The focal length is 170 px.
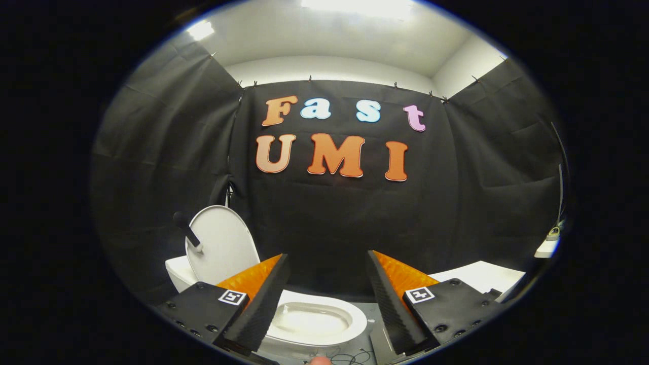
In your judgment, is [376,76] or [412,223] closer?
[412,223]

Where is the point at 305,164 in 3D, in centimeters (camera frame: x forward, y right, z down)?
(117.3, -18.1, -20.6)

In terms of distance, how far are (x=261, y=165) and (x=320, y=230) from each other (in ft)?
2.402

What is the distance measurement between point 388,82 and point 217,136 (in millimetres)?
1768

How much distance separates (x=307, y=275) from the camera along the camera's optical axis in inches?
45.13

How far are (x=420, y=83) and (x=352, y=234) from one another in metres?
2.041

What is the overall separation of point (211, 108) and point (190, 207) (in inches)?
35.94

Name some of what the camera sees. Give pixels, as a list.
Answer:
- toilet bowl (314, 322)
- white toilet lid (223, 246)

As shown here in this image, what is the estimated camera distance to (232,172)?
4.072 ft

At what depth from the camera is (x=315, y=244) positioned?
1.142m

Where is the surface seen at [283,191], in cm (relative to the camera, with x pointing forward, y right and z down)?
(117.7, -34.6, 2.1)

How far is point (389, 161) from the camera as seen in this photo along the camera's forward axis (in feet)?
3.680

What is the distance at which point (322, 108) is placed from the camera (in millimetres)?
1193

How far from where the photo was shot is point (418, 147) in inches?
43.99

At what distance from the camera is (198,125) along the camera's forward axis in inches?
33.84

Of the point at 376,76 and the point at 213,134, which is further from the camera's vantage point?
the point at 376,76

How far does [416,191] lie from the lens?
3.595 ft
